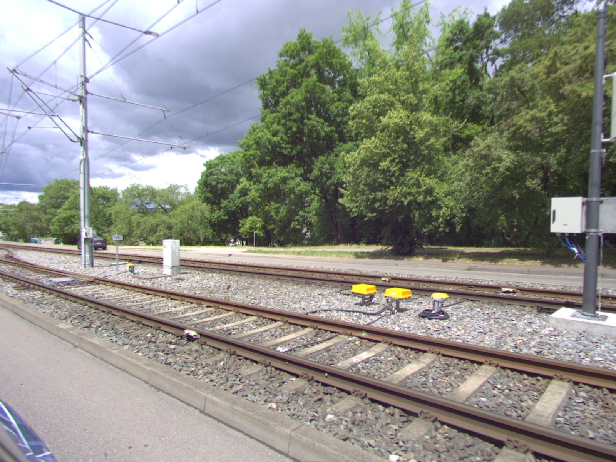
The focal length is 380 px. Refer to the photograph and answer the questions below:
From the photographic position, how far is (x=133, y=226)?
179ft

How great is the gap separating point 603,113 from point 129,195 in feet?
207

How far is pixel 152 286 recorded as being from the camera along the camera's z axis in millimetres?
10971

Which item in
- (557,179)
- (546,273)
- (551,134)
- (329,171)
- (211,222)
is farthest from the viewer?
(211,222)

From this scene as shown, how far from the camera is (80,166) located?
54.5 ft

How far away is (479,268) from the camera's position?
14.0 meters

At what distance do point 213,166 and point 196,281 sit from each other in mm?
55694

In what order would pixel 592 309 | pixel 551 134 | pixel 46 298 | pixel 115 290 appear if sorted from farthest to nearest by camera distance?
pixel 551 134 → pixel 115 290 → pixel 46 298 → pixel 592 309

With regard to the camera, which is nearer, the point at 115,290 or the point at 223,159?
the point at 115,290

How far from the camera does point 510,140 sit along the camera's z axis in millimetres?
14307

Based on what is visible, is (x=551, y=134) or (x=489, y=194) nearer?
(x=551, y=134)

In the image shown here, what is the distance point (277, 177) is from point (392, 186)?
14860 millimetres

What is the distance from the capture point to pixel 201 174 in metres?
65.1

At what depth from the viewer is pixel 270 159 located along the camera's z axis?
3105 centimetres

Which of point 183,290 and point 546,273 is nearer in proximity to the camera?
point 183,290

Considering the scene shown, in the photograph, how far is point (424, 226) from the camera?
2692 cm

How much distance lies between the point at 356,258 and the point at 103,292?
12.3m

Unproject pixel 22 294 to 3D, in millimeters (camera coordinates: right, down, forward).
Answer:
(-7448, 1617, 10213)

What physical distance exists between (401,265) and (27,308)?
41.8ft

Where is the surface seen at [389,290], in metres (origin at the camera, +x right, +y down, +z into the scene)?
(1.90, 1.34, 8.91)

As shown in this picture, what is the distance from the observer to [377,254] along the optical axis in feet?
70.4

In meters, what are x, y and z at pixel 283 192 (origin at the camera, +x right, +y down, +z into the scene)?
(-2.08, -3.12, 32.33)

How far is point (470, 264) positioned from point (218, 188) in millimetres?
53078
